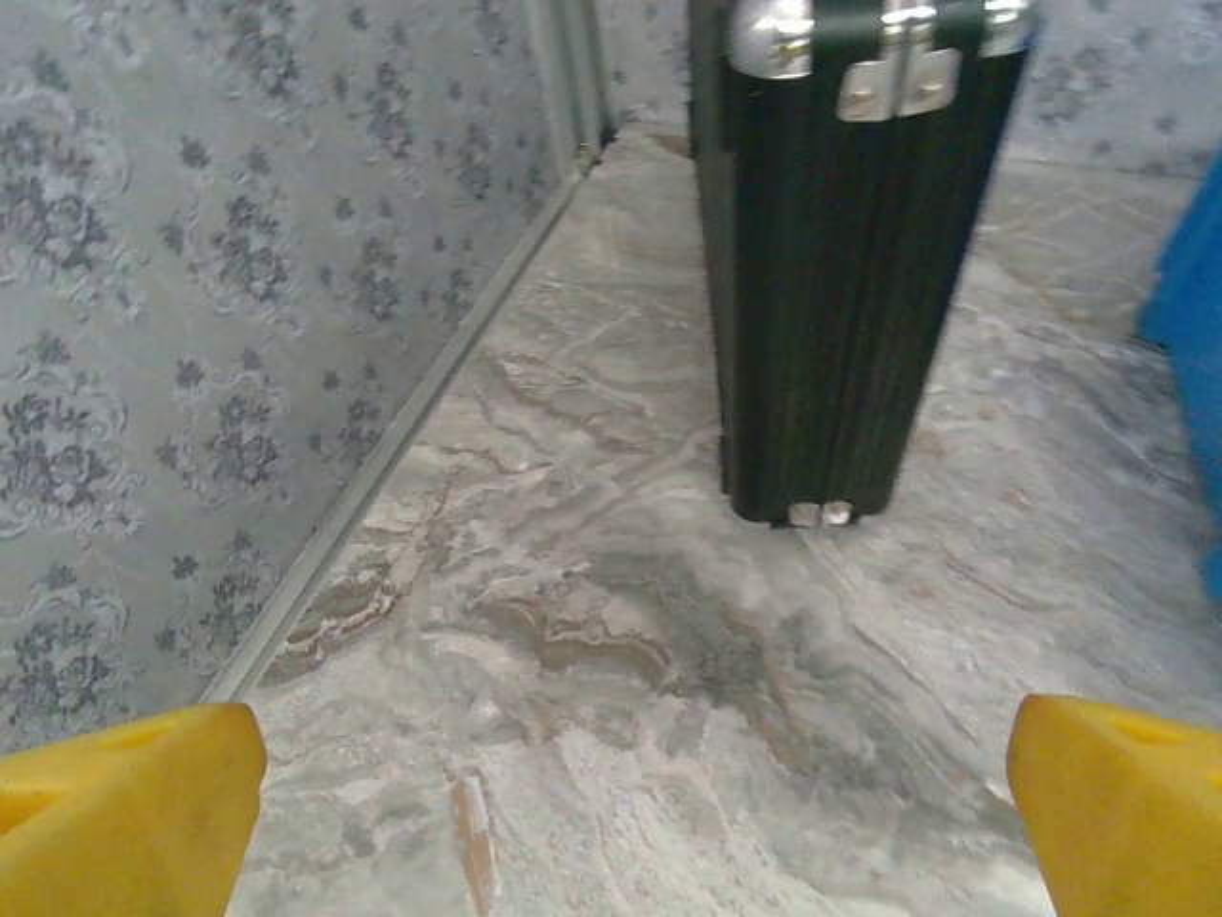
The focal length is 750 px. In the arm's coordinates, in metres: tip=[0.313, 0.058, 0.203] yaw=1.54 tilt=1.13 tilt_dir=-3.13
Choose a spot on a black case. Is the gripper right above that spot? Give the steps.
Black case: pixel (850, 119)
Where the gripper would land: below the picture
Offset right in the picture ≈ 0.050 m
Offset up in the picture ≈ 0.130 m
Picture right, in the arm's axes = (cos(yaw), sin(yaw)) = (cos(1.54), sin(1.54)) = (0.031, 1.000)
Picture up, in the arm's axes = (-sin(yaw), cos(yaw)) = (-1.000, 0.031)
Move = offset right × picture right + offset up × picture up = 0.050 × (0.031, 1.000) + 0.130 × (-1.000, 0.031) = (-0.128, 0.054) m
Goal = tip + move = (0.313, 0.058) + (-0.128, 0.054) = (0.185, 0.112) m
Length of the move = √((-0.128)² + 0.054²) = 0.139 m
Lined up (within 0.02 m)? 0.139 ≥ 0.02, so no
